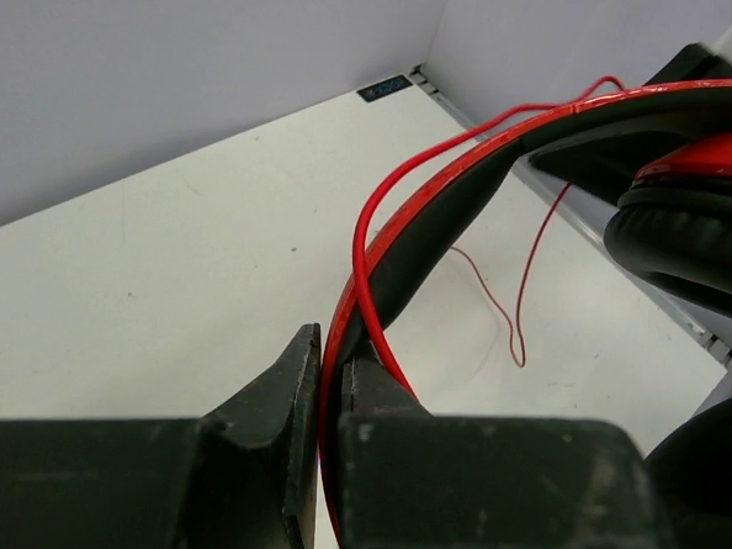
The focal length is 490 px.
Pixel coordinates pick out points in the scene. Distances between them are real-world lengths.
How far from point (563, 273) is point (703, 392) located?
0.235 m

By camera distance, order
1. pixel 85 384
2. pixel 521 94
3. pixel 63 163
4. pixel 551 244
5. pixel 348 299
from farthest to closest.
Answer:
1. pixel 521 94
2. pixel 551 244
3. pixel 63 163
4. pixel 85 384
5. pixel 348 299

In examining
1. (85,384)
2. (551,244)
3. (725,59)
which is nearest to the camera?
(725,59)

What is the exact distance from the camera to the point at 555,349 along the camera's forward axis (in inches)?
25.04

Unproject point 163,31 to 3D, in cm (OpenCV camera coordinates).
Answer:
(-23.0, -27.6, 54.5)

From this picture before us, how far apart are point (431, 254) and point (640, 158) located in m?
0.274

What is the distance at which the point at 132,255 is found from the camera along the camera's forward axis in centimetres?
59.0

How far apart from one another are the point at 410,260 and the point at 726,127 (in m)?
0.093

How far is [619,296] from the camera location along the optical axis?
2.307 feet

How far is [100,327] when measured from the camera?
1.761ft

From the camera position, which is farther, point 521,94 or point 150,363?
point 521,94

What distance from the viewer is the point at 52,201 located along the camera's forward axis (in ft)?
2.016

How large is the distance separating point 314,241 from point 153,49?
29.5 cm

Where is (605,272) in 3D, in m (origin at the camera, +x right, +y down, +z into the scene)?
(0.356, -0.004, 0.723)

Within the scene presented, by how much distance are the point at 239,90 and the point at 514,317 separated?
0.493m

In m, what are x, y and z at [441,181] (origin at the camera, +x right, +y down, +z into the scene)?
(0.018, -0.022, 0.118)

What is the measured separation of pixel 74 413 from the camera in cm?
48.6

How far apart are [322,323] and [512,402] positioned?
0.817ft

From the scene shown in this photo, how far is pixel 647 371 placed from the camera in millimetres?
644

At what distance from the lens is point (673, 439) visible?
0.151m

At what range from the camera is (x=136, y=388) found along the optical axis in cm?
51.1

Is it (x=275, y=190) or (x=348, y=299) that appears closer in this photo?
(x=348, y=299)
